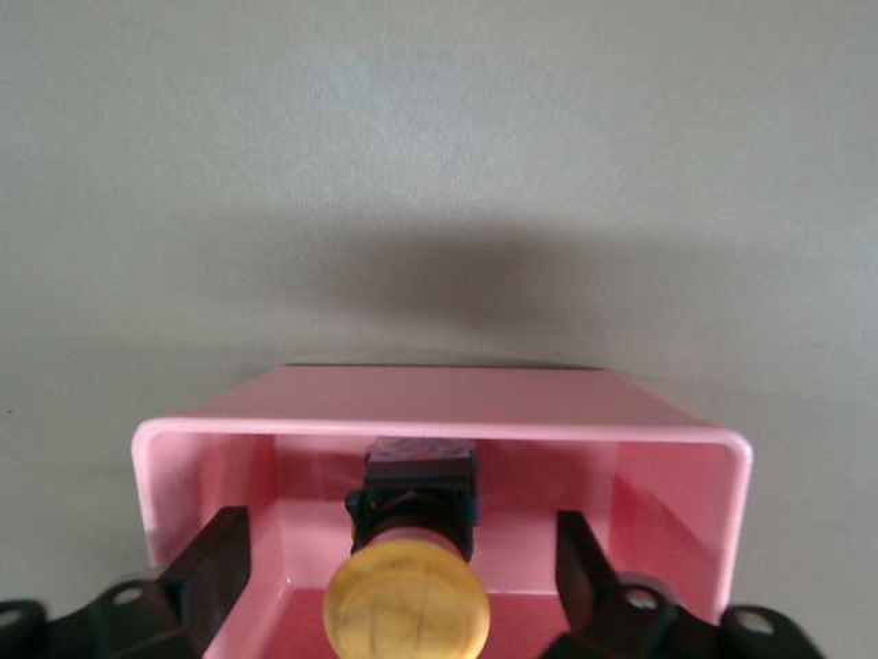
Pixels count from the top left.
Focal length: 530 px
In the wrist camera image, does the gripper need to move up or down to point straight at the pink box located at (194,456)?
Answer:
up
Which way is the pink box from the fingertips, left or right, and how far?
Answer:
left 5.6 centimetres
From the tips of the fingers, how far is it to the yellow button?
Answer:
5.0 centimetres
